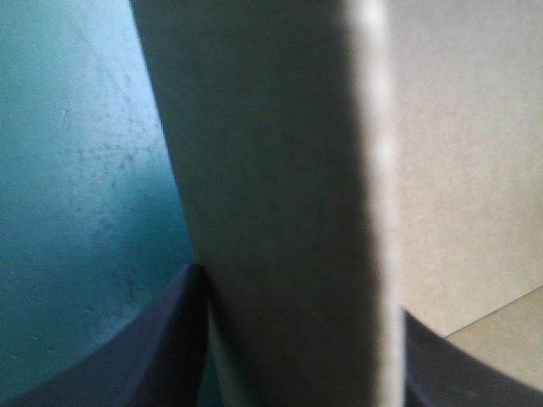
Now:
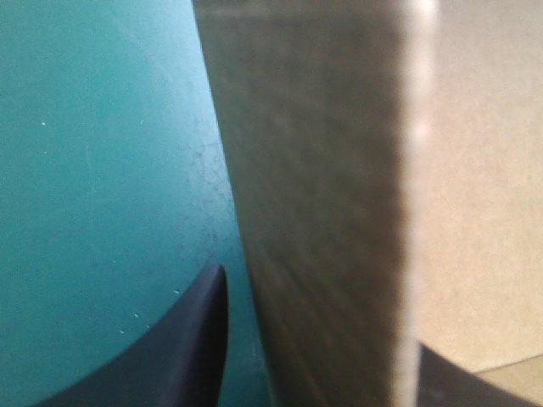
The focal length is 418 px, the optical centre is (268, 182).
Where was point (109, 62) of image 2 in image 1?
[29, 39]
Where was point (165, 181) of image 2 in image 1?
[86, 184]
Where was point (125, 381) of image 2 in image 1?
on the gripper
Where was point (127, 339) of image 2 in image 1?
[22, 366]
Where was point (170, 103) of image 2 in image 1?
[102, 97]
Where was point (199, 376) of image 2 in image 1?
on the gripper
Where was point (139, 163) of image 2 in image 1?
[56, 160]
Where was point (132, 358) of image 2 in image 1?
on the gripper
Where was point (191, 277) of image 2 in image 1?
[108, 294]
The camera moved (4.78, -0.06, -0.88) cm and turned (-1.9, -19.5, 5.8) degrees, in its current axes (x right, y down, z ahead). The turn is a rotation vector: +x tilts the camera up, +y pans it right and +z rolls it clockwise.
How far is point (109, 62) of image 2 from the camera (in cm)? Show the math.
Match in image 1: (29, 39)
Lens distortion: small
Without the rotation = (29, 39) rotated by (1.9, 19.5, -5.8) degrees = (179, 57)
Parallax in x = 179 - 109 = 70 px
Pixels from centre = 179 - 268 = -89 px
Depth = (focal length * move right - pixels from centre * move ahead) / parallax = (418 * 4.78 - (-89) * (-0.88)) / 70 = (1998.04 - 78.32) / 70 = 1919.72 / 70 = 27.4 cm
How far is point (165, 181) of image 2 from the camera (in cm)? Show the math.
Match in image 1: (86, 184)
Lens distortion: small
Without the rotation = (86, 184) rotated by (1.9, 19.5, -5.8) degrees = (239, 180)
Parallax in x = 239 - 165 = 74 px
Pixels from centre = 239 - 268 = -29 px
Depth = (focal length * move right - pixels from centre * move ahead) / parallax = (418 * 4.78 - (-29) * (-0.88)) / 74 = (1998.04 - 25.52) / 74 = 1972.52 / 74 = 26.7 cm
